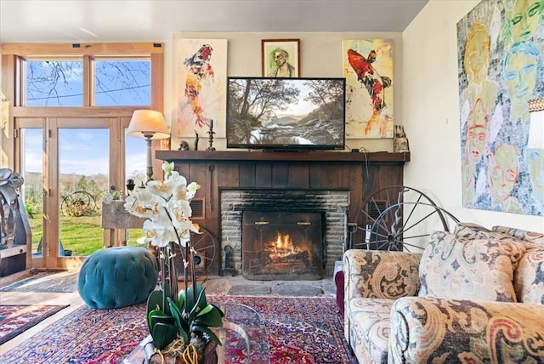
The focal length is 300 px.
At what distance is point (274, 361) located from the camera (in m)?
1.76

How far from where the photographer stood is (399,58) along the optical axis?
3.46 metres

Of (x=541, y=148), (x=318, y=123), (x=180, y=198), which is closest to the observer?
(x=180, y=198)

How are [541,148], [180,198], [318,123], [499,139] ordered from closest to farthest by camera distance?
[180,198] → [541,148] → [499,139] → [318,123]

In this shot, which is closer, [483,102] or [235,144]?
[483,102]

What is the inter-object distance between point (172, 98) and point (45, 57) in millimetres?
1742

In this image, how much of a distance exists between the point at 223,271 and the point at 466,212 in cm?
239

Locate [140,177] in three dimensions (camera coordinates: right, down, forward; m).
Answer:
(-1.59, -0.06, 3.69)

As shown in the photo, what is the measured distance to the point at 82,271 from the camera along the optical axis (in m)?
2.46

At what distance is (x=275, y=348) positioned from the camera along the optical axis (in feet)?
6.24

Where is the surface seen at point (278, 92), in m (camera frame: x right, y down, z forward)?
(0.07, -0.95, 3.24)

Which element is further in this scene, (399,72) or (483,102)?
(399,72)

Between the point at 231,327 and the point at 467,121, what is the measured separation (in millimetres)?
2150

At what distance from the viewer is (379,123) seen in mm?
3434

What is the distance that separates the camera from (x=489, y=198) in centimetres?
201

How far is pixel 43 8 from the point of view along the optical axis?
2961 millimetres

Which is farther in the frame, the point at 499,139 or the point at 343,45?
the point at 343,45

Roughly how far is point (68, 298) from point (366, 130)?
135 inches

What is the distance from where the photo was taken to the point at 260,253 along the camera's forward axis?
3348 mm

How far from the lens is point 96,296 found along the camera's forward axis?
7.91 feet

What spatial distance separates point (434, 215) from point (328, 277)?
128 centimetres

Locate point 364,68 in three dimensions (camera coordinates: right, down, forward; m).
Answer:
(1.04, -1.28, 3.44)

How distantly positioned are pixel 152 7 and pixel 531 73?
3085 mm
